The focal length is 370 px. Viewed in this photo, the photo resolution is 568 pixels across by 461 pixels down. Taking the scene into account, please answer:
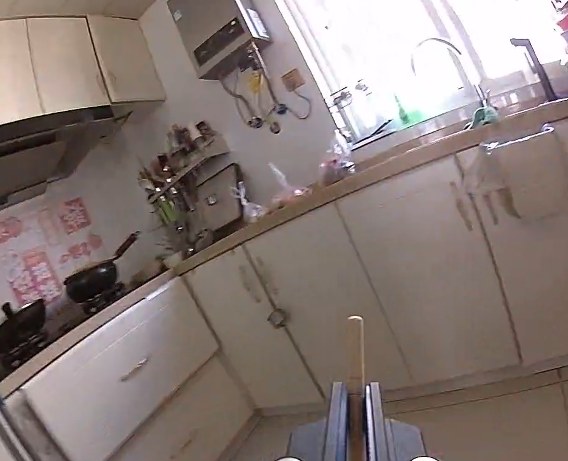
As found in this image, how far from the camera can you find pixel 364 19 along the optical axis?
144.4cm

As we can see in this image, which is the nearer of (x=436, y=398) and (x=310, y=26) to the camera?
(x=436, y=398)

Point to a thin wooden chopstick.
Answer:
(355, 354)

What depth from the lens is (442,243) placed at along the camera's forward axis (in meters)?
0.947

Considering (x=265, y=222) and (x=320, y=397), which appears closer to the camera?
(x=265, y=222)

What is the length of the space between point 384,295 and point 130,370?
0.856 metres

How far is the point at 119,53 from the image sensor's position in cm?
173.8

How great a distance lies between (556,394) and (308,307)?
842 millimetres

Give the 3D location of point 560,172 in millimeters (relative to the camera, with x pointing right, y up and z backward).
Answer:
(588, 159, -650)

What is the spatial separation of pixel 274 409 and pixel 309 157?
110.1cm

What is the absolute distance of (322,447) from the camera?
8.4 centimetres

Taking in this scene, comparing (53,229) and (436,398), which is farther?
(53,229)

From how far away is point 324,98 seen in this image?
155.3 cm

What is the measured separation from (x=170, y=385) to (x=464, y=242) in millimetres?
1071

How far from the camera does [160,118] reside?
6.412ft

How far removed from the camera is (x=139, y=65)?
6.034ft

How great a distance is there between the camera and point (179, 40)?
1.827 m

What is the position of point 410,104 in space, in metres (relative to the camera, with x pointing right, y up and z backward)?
(0.499, 0.550, -1.450)
